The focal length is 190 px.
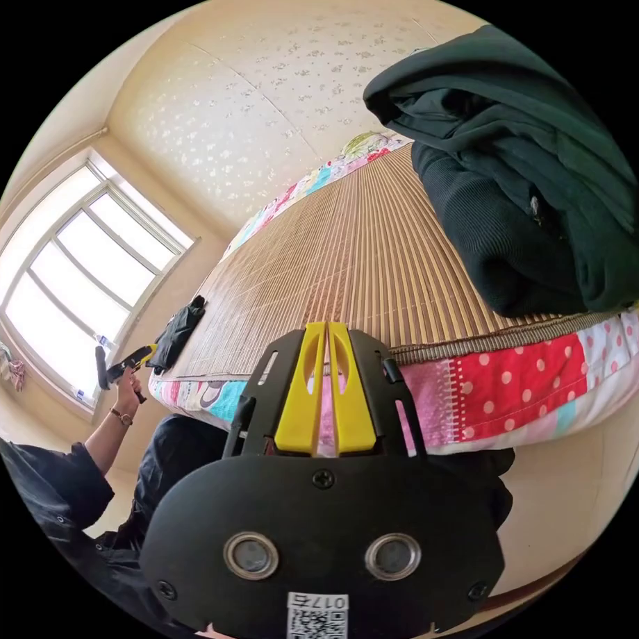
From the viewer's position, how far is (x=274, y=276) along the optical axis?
1.288ft

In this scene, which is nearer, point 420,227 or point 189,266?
point 420,227

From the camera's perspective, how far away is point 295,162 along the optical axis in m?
1.191

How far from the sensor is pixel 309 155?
1.131m

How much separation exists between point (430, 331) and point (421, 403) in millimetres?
50

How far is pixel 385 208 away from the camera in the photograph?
285mm

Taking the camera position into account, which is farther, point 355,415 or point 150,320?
point 150,320

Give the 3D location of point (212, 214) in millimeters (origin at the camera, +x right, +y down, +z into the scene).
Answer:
(-1065, -1064, 1631)

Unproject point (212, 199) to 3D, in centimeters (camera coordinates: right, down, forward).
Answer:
(-100.8, -114.7, 149.6)

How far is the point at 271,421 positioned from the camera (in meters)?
0.063

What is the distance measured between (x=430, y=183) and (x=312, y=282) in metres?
0.205

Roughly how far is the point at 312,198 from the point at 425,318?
0.685 metres

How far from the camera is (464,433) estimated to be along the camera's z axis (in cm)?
9.0

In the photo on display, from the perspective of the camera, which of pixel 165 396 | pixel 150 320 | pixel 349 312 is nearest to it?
pixel 349 312

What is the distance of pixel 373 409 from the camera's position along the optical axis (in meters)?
0.067

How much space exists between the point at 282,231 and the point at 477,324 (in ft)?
1.995

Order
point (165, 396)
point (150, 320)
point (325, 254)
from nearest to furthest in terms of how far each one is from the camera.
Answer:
point (325, 254), point (165, 396), point (150, 320)

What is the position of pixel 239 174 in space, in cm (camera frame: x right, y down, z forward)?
(-66.0, -121.3, 129.5)

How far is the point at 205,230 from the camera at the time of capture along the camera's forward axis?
165.0 cm

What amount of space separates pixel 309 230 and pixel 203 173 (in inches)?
67.70

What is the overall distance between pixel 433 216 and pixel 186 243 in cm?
210.0

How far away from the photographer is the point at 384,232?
242mm

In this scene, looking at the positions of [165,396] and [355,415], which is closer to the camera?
[355,415]
